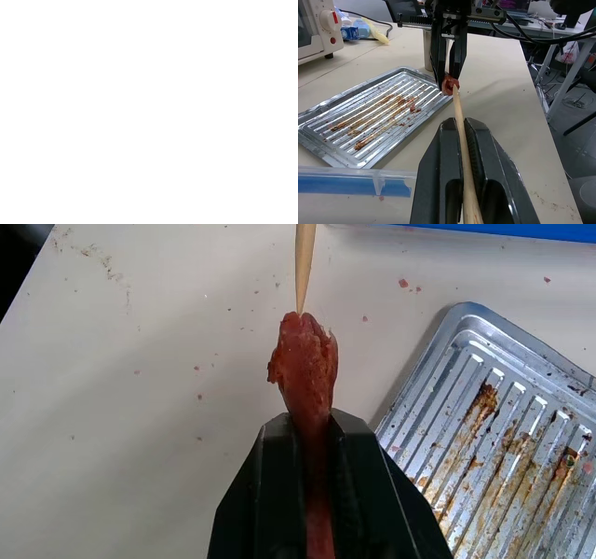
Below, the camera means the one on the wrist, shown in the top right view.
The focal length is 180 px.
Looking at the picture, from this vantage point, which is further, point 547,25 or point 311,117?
point 547,25

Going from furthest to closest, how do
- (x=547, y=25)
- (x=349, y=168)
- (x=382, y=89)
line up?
(x=547, y=25) → (x=382, y=89) → (x=349, y=168)

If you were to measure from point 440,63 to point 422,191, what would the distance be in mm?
185

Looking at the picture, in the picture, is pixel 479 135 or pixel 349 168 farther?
pixel 349 168

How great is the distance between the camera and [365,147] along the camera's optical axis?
219 millimetres

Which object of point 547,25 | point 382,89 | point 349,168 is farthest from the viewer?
point 547,25

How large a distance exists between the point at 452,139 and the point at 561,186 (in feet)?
0.634

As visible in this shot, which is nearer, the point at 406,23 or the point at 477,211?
the point at 477,211

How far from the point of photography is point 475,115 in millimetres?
292

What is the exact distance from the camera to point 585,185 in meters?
0.367

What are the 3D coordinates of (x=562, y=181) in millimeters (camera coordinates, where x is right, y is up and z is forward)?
(131, -79, 206)

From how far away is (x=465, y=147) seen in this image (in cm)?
7.8

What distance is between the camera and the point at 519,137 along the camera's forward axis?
26.0 centimetres

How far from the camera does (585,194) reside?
0.358m

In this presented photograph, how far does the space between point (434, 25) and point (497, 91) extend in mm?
204

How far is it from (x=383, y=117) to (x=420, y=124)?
0.058 meters

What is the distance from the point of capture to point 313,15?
365mm

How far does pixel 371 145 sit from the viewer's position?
0.726 ft

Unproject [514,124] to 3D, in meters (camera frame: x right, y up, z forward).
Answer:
(0.103, -0.019, 0.282)

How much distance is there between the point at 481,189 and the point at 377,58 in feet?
1.515

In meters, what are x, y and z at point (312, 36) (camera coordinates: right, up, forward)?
(-0.274, 0.153, 0.372)

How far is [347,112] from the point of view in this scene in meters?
0.270

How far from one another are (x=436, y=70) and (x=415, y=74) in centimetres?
16.2
